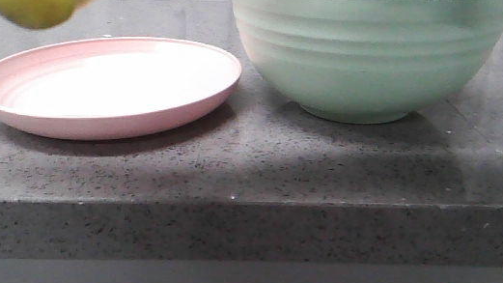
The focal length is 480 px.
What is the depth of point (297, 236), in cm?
25.7
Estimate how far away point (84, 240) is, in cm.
26.2
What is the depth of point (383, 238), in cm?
25.7
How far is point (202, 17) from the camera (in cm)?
84.7
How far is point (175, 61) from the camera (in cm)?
45.1
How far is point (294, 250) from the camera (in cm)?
26.1
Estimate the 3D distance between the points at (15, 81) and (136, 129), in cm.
16.0
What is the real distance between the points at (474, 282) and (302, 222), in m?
0.13
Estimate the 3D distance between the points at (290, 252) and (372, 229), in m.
0.05
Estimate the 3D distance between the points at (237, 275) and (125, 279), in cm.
6.9
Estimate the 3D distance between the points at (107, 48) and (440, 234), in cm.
33.6
